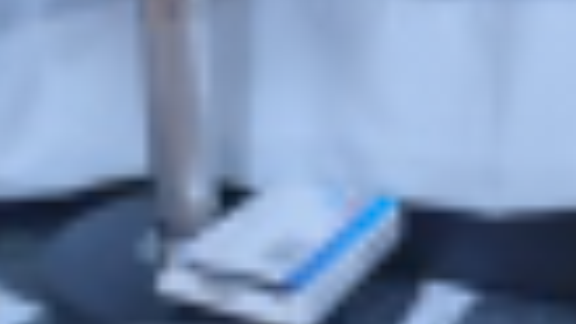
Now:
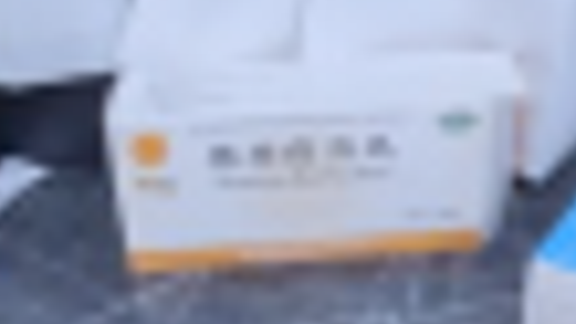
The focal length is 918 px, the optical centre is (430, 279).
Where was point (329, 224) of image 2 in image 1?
out of view
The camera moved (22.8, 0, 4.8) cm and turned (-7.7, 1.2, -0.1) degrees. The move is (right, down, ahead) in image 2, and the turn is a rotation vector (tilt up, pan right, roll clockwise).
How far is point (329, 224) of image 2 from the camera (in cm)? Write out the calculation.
Same point in image 1: out of view, so can't triangulate
Depth by eye ≈ 41.3 cm
